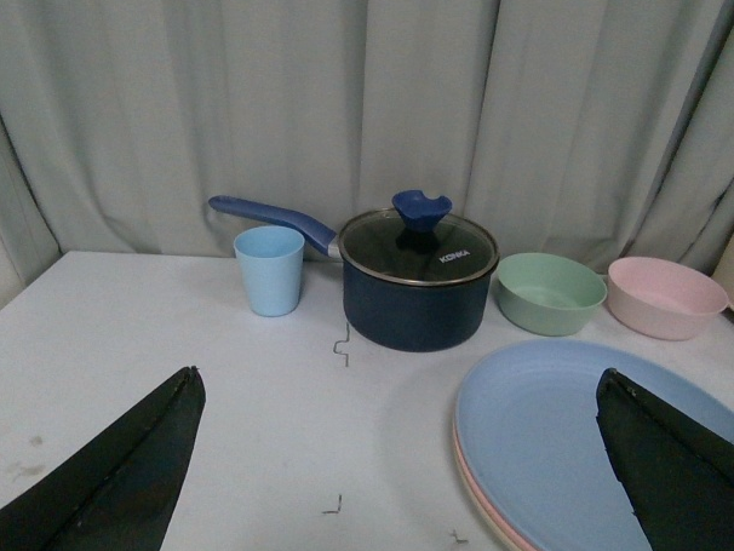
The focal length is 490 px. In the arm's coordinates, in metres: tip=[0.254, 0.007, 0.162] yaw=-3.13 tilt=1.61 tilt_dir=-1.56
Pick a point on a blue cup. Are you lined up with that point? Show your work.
Blue cup: at (280, 280)
Spot straight below the gripper: below the picture
Error right in the picture ~ -0.073 m
Error up in the picture ~ 0.375 m
Picture right, in the arm's axes = (cos(yaw), sin(yaw)) = (cos(-3.13), sin(-3.13)) = (-1.000, -0.012)
Picture up, in the arm's axes = (-sin(yaw), cos(yaw)) = (0.012, -1.000)
Move = error right * picture right + error up * picture up = -0.073 * (-1.000, -0.012) + 0.375 * (0.012, -1.000) = (0.077, -0.374) m
Goal = tip + move = (0.254, 0.007) + (0.077, -0.374) = (0.331, -0.367) m
Distance to move = sqrt(0.077**2 + (-0.374)**2) = 0.382 m
Lined up (within 0.02 m)? 0.382 >= 0.02, so no
